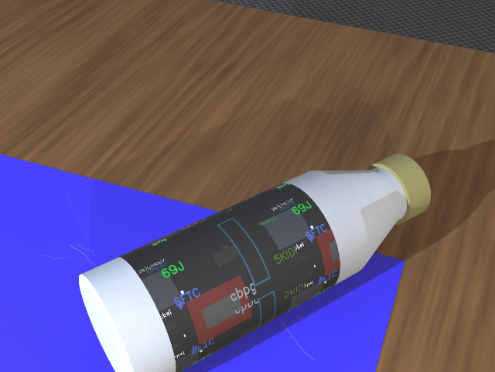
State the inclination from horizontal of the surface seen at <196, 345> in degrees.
about 83 degrees
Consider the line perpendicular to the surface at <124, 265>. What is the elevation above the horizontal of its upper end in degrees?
about 73 degrees
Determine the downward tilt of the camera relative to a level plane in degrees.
about 40 degrees
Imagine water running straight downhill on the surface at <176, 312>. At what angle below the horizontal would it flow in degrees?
about 45 degrees
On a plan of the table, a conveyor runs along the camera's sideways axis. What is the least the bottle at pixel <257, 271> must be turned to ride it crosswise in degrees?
about 56 degrees
